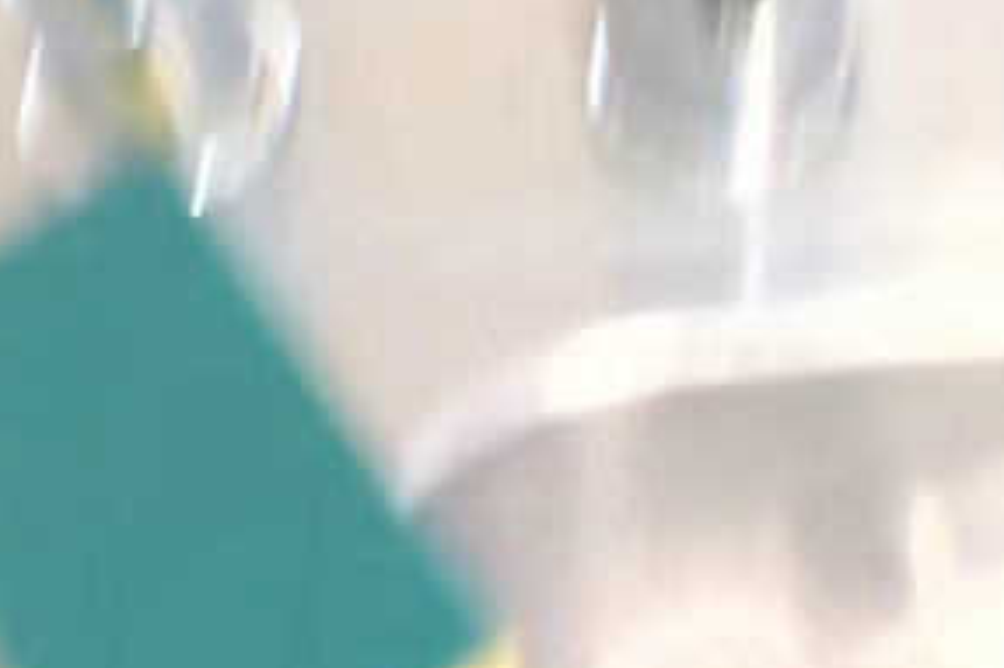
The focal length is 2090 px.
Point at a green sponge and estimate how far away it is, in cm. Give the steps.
Location: (250, 666)
Edges: (1, 659), (354, 451)
Span in the image = sqrt((354 - 1)^2 + (659 - 451)^2) = 410 px
True span: about 5.6 cm
Depth = focal length * true span / span in the image = 2090 * 5.6 / 410 = 28.5 cm
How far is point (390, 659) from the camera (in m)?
0.290
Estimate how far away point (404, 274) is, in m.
0.361
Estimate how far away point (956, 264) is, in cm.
36.0
